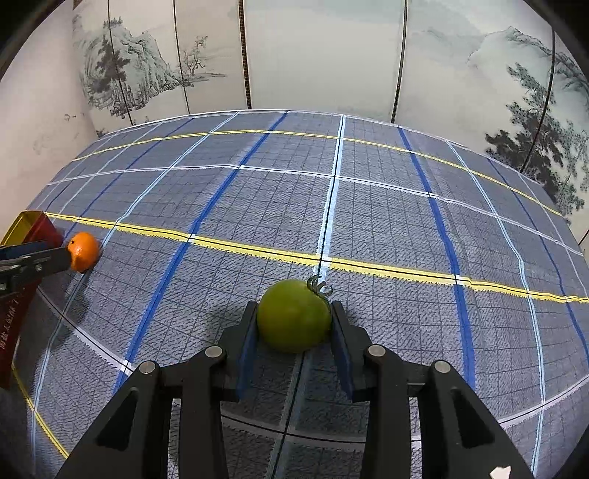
> What's the length of the vector from the green tomato near 293,315 to the spot at 473,329?
About 4.9 inches.
> Which lies at the greater depth: the spot at 237,107 or the spot at 473,329?
The spot at 237,107.
> I need the depth offset of the spot at 332,60 relative to the green tomato near 293,315, please.
About 15.8 inches.
> Estimate the true distance between the spot at 416,391 and the spot at 332,60.
About 30.1 inches.
> Quick check: how far is the spot at 109,238 from the spot at 383,316?
About 9.7 inches.
> Estimate the camera's range to the spot at 109,238.
About 6.8 inches.
> Is the spot at 395,333 further away from the camera than the spot at 416,391? Answer yes or no.
Yes.
> please estimate depth for the spot at 383,316
About 4.9 inches.
